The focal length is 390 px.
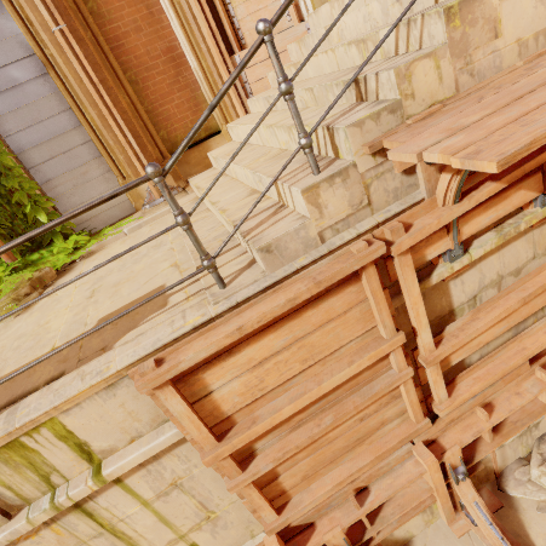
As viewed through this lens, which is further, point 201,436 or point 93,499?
point 93,499

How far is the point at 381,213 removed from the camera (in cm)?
308

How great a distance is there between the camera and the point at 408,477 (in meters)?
3.58

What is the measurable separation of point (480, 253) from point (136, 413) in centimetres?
317

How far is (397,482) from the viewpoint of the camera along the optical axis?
3587 millimetres

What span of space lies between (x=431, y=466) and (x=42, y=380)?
3.60 m

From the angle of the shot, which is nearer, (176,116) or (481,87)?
(481,87)

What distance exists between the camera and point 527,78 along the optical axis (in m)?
2.60

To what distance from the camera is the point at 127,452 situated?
2.99 metres

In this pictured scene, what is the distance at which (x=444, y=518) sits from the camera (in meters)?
3.96

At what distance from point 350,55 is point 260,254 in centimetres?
249

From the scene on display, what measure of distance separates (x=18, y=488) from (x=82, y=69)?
6.38m

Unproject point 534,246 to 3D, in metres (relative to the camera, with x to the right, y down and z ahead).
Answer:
(2.63, -0.26, 3.71)

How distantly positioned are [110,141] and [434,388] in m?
6.67

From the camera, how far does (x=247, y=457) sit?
3.24 metres

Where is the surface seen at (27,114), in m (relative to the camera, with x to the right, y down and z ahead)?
(-3.97, -2.54, 6.99)

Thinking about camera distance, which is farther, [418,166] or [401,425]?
[401,425]

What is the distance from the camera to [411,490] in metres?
3.82

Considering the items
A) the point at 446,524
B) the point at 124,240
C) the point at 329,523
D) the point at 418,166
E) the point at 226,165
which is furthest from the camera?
the point at 124,240

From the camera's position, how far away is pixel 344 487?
364cm

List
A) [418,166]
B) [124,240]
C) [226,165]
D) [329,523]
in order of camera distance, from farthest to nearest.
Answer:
[124,240] > [329,523] > [418,166] > [226,165]

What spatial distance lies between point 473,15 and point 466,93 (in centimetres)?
51

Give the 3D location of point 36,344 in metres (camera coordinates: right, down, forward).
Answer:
(-2.39, 0.76, 4.14)
